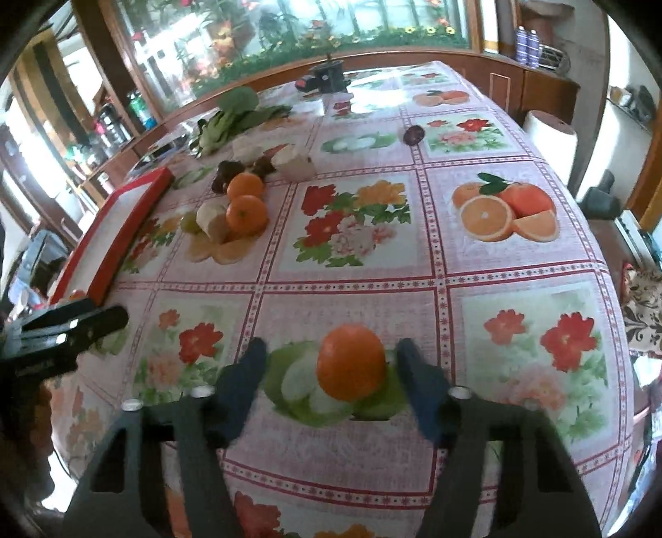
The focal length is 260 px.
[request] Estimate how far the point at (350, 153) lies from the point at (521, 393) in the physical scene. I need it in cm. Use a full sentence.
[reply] In the real scene, the point at (521, 393) and the point at (350, 153) are separated by 25.6 cm, point to point.
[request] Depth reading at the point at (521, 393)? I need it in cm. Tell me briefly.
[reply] The point at (521, 393) sits 9.1 cm from the camera.
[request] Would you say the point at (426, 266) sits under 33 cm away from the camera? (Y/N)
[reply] Y
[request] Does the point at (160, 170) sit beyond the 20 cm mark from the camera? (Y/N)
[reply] Y
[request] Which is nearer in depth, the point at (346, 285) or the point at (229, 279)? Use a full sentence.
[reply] Of the point at (346, 285) and the point at (229, 279), the one in front from the camera's view is the point at (346, 285).
